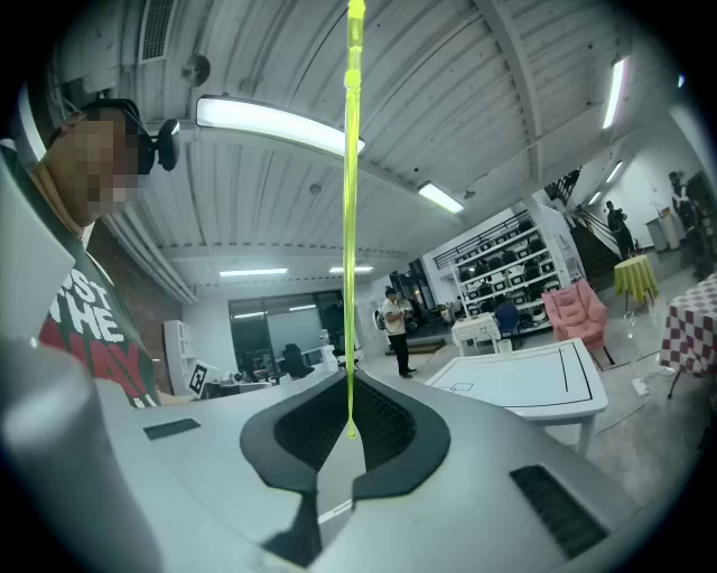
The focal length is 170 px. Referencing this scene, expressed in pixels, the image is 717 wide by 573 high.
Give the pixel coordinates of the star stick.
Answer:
[352, 225]

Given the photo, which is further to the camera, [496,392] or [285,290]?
[285,290]

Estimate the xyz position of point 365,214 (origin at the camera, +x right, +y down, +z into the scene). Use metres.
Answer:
(0.168, -1.223, 2.694)

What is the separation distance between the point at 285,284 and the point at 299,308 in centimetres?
82.4

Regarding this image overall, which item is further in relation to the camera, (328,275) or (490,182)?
(328,275)

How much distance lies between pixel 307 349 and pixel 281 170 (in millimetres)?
4391

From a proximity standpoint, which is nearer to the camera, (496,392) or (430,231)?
(496,392)

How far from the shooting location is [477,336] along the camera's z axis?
2055 mm

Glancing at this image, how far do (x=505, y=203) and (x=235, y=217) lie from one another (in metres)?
5.202

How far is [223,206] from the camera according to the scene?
164.5 centimetres

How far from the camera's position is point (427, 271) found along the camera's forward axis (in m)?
6.202

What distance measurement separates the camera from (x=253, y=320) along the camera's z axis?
13.539ft

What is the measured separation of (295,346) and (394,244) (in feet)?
11.916

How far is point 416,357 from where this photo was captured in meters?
3.984

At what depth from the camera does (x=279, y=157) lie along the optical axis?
1.349 metres

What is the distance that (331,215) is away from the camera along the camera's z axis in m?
2.497

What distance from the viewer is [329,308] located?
5433 millimetres

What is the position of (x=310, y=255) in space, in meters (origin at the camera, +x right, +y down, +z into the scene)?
(-0.861, -0.614, 3.176)
